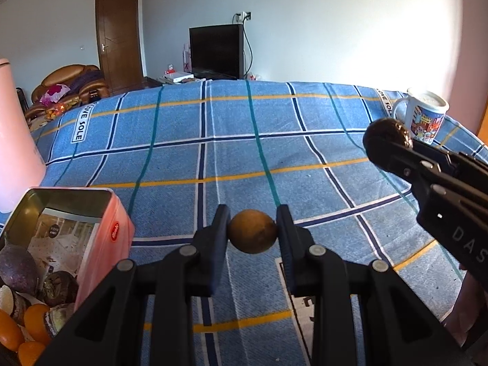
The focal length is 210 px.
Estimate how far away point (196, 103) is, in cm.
32.7
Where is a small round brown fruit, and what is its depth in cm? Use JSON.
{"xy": [252, 230], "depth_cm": 10.1}
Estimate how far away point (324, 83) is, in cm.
39.0
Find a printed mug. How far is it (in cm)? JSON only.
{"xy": [427, 108], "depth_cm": 27.7}
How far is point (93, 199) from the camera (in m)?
0.154
